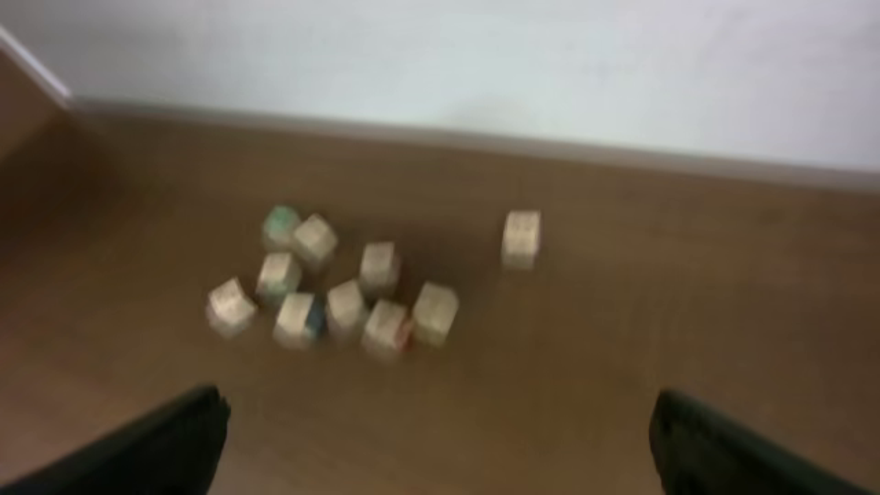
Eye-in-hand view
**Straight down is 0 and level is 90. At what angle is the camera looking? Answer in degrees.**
about 37°

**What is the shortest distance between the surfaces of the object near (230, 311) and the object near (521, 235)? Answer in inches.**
about 10.4 in

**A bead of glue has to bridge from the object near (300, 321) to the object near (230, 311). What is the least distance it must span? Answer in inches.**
about 1.1 in

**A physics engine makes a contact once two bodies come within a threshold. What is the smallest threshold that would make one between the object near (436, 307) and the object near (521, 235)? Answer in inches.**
about 2.6 in

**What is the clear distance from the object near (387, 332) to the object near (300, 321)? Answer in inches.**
about 1.7 in

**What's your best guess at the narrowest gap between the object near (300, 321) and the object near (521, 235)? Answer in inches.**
about 7.4 in

